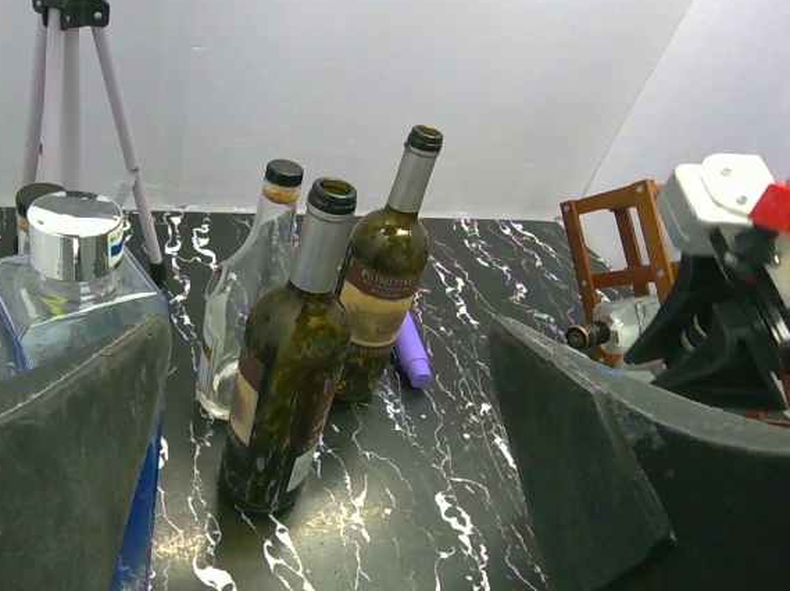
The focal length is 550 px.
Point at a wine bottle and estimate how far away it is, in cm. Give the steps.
Position in the image: (295, 347)
Edges: (244, 336), (344, 355)
Apparent span = √((344 - 244)² + (355 - 336)²) = 102 px
Real span ≈ 6.9 cm
Depth = focal length · real span / apparent span = 550 · 6.9 / 102 = 37.2 cm
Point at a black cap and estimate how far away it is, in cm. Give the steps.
Position in the image: (335, 196)
Edges: (309, 190), (355, 201)
Apparent span = √((355 - 309)² + (201 - 190)²) = 47 px
Real span ≈ 2.7 cm
Depth = focal length · real span / apparent span = 550 · 2.7 / 47 = 31.6 cm
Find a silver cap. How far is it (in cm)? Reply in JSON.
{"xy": [75, 226], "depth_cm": 20.3}
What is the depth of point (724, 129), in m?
0.846
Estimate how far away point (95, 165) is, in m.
0.738
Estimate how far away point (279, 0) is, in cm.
68.8
